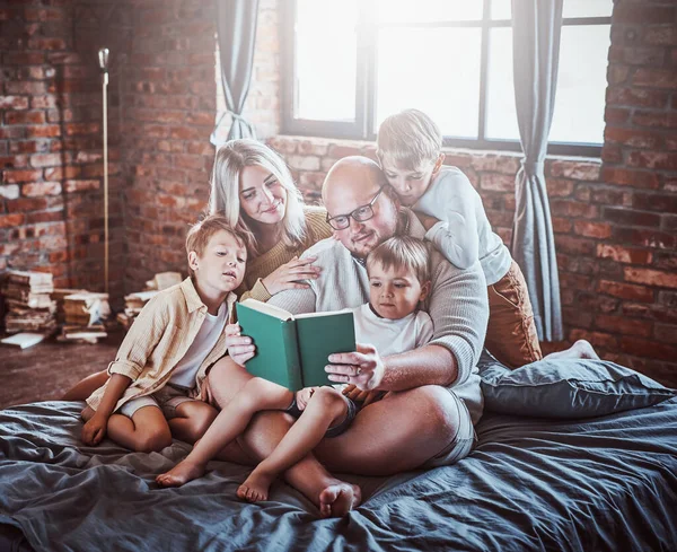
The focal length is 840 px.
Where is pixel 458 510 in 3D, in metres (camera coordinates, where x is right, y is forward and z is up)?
(0.27, 1.87, -0.52)

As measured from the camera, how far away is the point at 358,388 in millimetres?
2078

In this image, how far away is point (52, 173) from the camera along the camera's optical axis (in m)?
4.77

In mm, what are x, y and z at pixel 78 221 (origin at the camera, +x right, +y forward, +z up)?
(-1524, 4930, 317)

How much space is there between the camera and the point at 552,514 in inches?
73.9

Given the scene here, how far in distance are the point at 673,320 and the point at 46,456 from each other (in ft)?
7.70

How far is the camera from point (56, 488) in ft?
6.41

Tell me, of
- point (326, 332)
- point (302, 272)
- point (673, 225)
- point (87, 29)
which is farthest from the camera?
point (87, 29)

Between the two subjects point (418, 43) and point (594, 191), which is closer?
point (594, 191)

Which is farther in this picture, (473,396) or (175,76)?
(175,76)

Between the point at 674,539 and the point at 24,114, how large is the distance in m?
3.92

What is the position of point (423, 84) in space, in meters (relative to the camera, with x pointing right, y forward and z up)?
(0.41, 4.08, 0.93)

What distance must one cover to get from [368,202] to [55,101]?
125 inches

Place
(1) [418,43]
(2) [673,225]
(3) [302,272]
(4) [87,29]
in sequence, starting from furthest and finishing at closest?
(4) [87,29] → (1) [418,43] → (2) [673,225] → (3) [302,272]

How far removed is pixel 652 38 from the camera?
3.13 metres

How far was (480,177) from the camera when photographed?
3.68 m

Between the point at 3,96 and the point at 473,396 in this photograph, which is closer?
the point at 473,396

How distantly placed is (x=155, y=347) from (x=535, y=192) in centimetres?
176

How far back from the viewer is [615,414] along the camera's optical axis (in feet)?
7.72

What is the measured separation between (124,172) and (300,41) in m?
1.38

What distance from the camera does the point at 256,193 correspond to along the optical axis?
7.48 feet

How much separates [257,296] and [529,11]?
1822 millimetres

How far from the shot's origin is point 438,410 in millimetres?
1980
